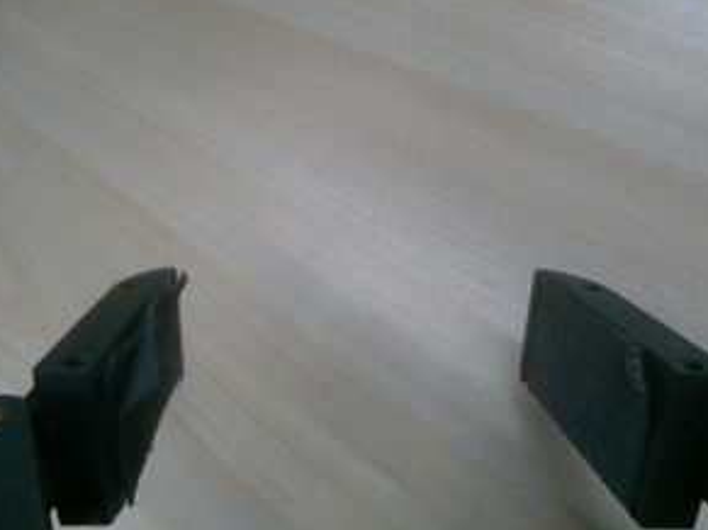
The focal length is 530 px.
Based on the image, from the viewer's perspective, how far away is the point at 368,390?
0.125 m

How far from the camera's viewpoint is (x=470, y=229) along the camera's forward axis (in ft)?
0.450

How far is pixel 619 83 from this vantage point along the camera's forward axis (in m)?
0.146

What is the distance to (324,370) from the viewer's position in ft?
0.424

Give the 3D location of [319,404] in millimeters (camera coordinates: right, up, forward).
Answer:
(-8, -33, 126)

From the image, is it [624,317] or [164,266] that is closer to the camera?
[624,317]

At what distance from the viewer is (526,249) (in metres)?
0.133

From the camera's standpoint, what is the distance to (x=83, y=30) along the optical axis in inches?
7.98

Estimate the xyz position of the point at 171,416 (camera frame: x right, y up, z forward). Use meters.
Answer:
(-0.047, -0.039, 0.131)

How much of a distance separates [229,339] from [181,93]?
92 millimetres

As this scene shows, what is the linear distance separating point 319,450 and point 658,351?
7.6 centimetres

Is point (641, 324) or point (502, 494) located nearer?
point (641, 324)

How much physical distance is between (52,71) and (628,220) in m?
0.205

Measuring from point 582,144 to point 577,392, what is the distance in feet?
0.263

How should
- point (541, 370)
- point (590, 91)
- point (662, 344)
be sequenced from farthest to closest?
1. point (590, 91)
2. point (541, 370)
3. point (662, 344)

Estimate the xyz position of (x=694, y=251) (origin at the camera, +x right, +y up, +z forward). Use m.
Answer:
(0.076, 0.003, 0.125)

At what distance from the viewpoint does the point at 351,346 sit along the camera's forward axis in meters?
0.130

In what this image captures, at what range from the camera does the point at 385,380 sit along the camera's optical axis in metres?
0.126

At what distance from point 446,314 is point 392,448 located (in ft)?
0.110

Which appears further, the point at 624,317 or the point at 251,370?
the point at 251,370

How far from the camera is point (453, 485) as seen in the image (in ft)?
0.375

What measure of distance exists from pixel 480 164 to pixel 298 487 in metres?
0.094

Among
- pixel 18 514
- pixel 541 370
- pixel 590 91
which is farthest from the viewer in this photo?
pixel 590 91
